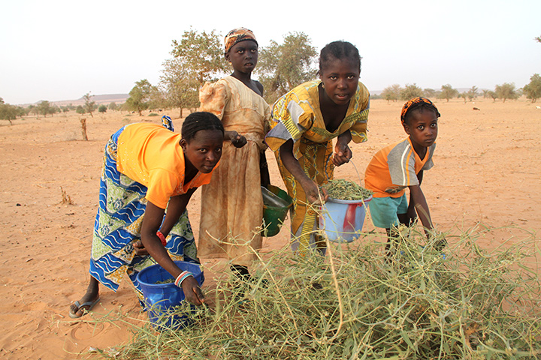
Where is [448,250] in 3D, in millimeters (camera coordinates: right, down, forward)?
(935, 368, 1876)

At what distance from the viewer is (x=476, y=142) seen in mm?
9961

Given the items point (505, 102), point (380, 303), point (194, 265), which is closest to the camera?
point (380, 303)

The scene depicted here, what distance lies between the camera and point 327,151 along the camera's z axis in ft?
8.75

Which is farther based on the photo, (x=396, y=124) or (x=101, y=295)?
(x=396, y=124)

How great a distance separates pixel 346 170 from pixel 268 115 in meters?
4.81

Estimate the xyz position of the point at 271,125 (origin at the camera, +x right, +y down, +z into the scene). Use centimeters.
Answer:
(1, -38, 253)

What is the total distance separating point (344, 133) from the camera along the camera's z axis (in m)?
2.70

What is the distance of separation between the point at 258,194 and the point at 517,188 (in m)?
5.00

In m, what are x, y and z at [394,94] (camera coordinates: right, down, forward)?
(14.75, -10.27, 42.72)

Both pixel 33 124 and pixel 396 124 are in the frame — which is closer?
pixel 396 124

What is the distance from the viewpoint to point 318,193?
2100 millimetres

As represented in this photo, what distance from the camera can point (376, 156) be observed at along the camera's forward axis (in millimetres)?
2941

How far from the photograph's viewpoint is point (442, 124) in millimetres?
14758

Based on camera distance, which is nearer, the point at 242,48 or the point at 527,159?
the point at 242,48

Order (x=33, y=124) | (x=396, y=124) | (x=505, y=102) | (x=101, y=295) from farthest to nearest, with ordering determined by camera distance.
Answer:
(x=505, y=102), (x=33, y=124), (x=396, y=124), (x=101, y=295)

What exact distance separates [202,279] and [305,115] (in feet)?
3.99

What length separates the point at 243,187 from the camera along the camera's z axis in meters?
2.56

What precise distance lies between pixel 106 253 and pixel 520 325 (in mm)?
2483

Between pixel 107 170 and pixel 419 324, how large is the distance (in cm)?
212

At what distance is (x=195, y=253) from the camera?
279 centimetres

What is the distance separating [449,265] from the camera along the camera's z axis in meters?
1.90

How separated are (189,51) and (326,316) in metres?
17.4
